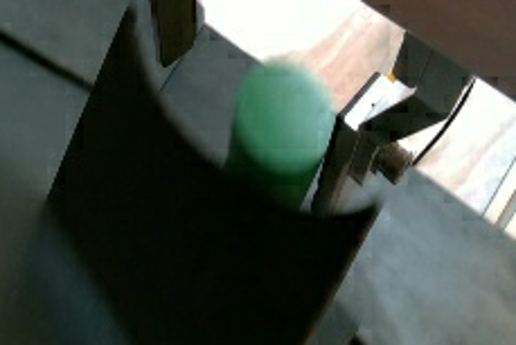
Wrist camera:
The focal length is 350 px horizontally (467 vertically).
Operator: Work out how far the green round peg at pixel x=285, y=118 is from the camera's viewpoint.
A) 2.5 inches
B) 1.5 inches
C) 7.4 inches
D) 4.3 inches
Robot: D
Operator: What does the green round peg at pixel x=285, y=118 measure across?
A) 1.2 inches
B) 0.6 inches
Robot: A
